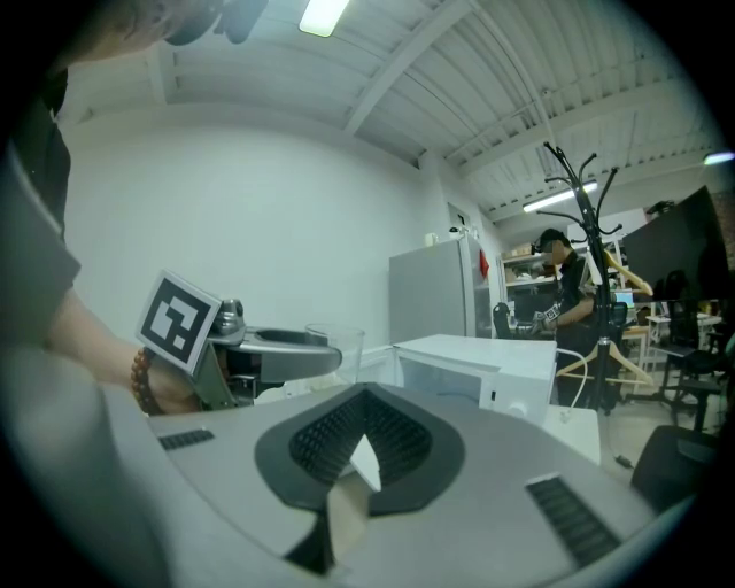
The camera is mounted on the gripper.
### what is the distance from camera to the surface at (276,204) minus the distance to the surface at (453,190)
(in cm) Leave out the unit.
-79.1

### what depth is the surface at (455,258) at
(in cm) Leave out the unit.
84.2

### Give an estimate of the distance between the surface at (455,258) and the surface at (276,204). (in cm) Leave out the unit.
107.2

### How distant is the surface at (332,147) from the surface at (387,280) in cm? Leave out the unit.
119.5

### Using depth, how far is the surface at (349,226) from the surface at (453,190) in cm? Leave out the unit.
142.2

